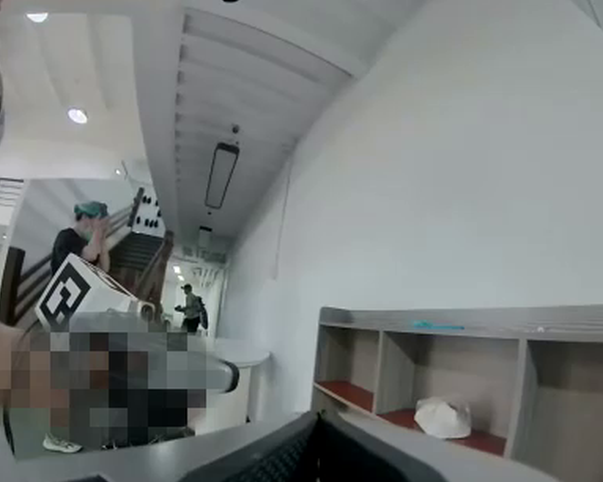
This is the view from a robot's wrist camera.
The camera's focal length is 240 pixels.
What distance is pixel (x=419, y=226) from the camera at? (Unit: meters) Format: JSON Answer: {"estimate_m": 0.672}
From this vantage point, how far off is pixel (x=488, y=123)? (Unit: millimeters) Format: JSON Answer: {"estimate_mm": 522}
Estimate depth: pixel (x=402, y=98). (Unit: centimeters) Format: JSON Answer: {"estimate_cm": 92.5}
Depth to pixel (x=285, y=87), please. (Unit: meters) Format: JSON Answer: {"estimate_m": 1.758}
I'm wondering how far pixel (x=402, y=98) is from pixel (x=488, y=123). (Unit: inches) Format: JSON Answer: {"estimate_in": 19.5}
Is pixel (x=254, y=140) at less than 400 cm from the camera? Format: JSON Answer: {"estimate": true}
